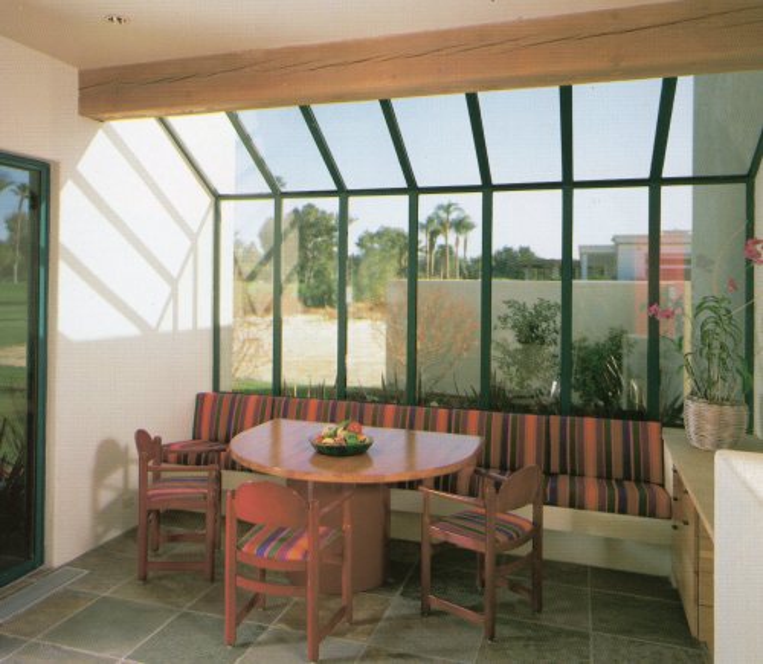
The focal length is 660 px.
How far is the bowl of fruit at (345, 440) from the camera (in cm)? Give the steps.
Endpoints: (316, 452), (370, 436)
Physical size ≈ 30.5 cm
Size in the image = √((370 − 316)² + (452 − 436)²) = 56 px
Distance = focal length × physical size ÷ size in the image = 660 × 30.5 ÷ 56 = 359.5 cm
